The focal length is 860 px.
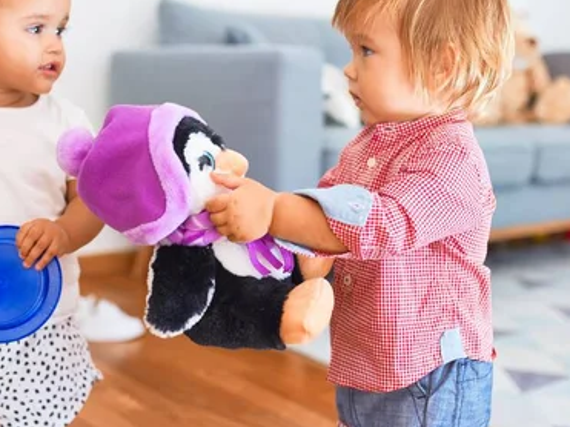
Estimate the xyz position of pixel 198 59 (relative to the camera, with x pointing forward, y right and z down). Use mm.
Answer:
(2347, -235, -422)

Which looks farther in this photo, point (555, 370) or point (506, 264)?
point (506, 264)

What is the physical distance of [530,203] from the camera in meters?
2.95

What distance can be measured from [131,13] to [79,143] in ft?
6.58

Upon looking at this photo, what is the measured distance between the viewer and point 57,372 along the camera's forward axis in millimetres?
1038

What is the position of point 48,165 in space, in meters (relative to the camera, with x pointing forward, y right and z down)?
(1.03, -0.28, -0.06)

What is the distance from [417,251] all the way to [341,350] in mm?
143

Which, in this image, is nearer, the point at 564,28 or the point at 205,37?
the point at 205,37

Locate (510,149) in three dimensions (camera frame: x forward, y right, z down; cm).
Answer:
(278, 73, -21)

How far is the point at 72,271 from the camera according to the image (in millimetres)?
1085

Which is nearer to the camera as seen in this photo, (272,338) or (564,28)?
(272,338)

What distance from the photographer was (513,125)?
3324 mm

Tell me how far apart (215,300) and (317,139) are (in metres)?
1.47

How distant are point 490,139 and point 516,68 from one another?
83 centimetres

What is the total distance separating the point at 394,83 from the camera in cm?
87

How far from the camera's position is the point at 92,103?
8.82ft

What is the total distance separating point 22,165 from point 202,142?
326mm

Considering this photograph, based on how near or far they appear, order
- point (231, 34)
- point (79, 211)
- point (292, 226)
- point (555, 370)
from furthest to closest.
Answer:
1. point (231, 34)
2. point (555, 370)
3. point (79, 211)
4. point (292, 226)

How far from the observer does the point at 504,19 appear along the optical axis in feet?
2.90

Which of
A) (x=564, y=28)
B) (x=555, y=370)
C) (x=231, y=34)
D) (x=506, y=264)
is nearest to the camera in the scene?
(x=555, y=370)

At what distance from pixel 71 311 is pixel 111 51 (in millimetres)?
1778

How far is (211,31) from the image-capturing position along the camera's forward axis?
2638mm

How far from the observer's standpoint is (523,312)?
2.46 meters
